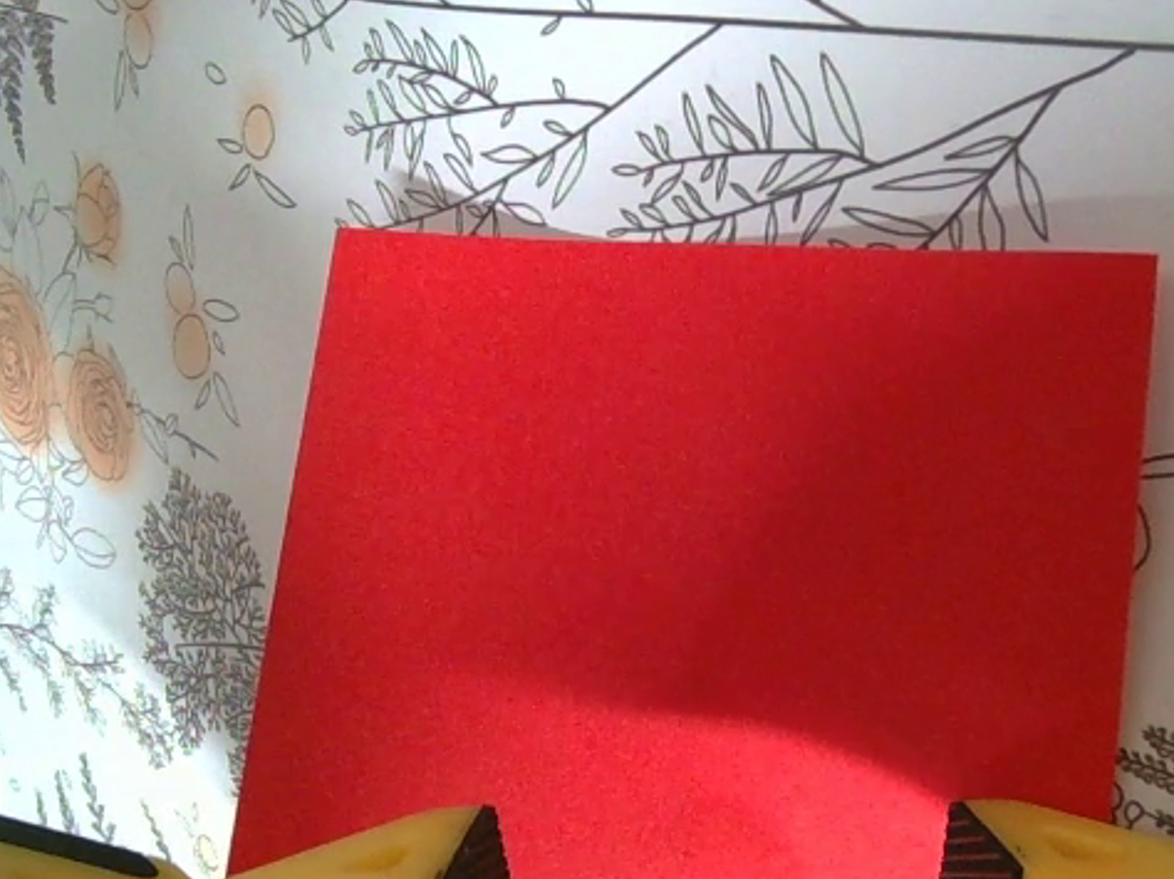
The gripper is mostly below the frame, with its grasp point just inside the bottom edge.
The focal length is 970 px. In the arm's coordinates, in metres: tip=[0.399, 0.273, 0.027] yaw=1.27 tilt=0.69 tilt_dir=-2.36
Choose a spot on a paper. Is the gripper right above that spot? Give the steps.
Paper: pixel (712, 531)
Going straight down, the gripper lands at: (784, 809)
Offset right in the image ≈ -0.009 m
Offset up in the image ≈ 0.029 m
Image right, in the arm's axes = (cos(yaw), sin(yaw)) = (cos(1.27), sin(1.27)) = (0.296, 0.955)
Image up, in the arm's axes = (-sin(yaw), cos(yaw)) = (-0.955, 0.296)
Move = offset right · image right + offset up · image up = -0.009 · (0.296, 0.955) + 0.029 · (-0.955, 0.296) = (-0.030, 0.000) m
Goal = tip + move = (0.399, 0.273) + (-0.030, 0.000) = (0.369, 0.273) m
Distance to move = √((-0.030)² + 0.000²) = 0.030 m
Lined up (within 0.02 m)? 0.030 ≥ 0.02, so no
